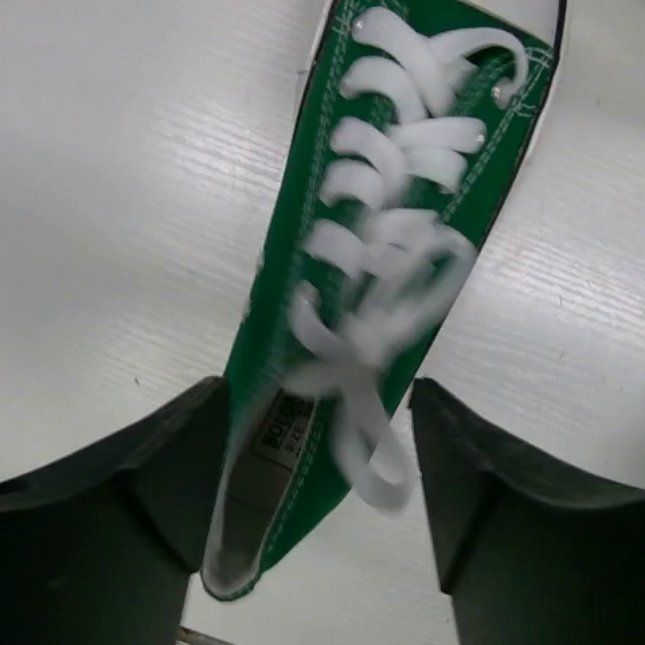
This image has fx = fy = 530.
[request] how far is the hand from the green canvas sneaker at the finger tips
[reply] about 9.1 centimeters
